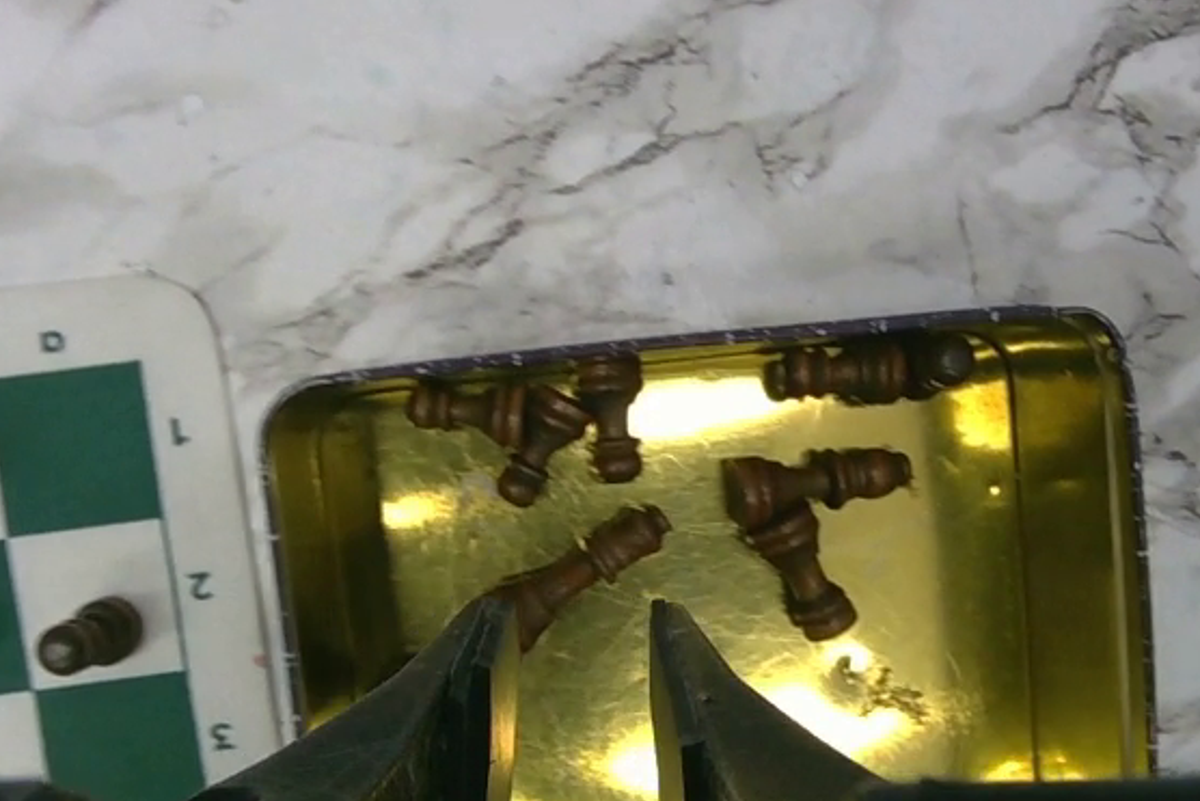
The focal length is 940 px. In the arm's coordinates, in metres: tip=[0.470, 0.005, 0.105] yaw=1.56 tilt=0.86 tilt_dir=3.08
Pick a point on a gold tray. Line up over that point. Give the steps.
Gold tray: at (987, 670)
Going straight down, the gripper lands at: (575, 580)
Error right in the image ≈ 0.105 m
Error up in the image ≈ -0.027 m
Image right, in the arm's axes = (cos(yaw), sin(yaw)) = (cos(1.56), sin(1.56)) = (0.011, 1.000)
Image up, in the arm's axes = (-sin(yaw), cos(yaw)) = (-1.000, 0.011)
Move = error right × image right + error up × image up = 0.105 × (0.011, 1.000) + (-0.027) × (-1.000, 0.011) = (0.028, 0.105) m
New position = tip + move = (0.470, 0.005) + (0.028, 0.105) = (0.498, 0.110) m
Length of the move = √(0.028² + 0.105²) = 0.109 m
Lined up before moving (within 0.02 m)? 0.109 ≥ 0.02, so no
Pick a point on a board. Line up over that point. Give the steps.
Board: at (93, 443)
Going straight down, the gripper lands at: (575, 580)
Error right in the image ≈ -0.113 m
Error up in the image ≈ 0.032 m
Image right, in the arm's axes = (cos(yaw), sin(yaw)) = (cos(1.56), sin(1.56)) = (0.011, 1.000)
Image up, in the arm's axes = (-sin(yaw), cos(yaw)) = (-1.000, 0.011)
Move = error right × image right + error up × image up = -0.113 × (0.011, 1.000) + 0.032 × (-1.000, 0.011) = (-0.033, -0.113) m
New position = tip + move = (0.470, 0.005) + (-0.033, -0.113) = (0.437, -0.108) m
Length of the move = √((-0.033)² + (-0.113)²) = 0.118 m
Lined up before moving (within 0.02 m)? 0.118 ≥ 0.02, so no
